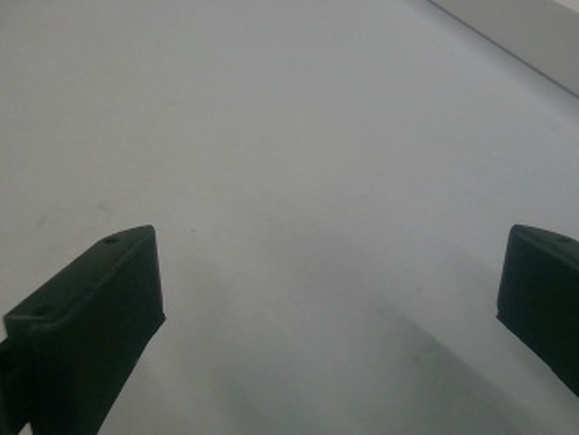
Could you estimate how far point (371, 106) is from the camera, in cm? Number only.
18.4
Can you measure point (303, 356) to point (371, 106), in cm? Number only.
12.0
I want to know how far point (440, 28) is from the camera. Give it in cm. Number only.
22.3
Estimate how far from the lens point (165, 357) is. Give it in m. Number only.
0.115
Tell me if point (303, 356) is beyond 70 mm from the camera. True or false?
True.
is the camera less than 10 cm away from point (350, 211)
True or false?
False.
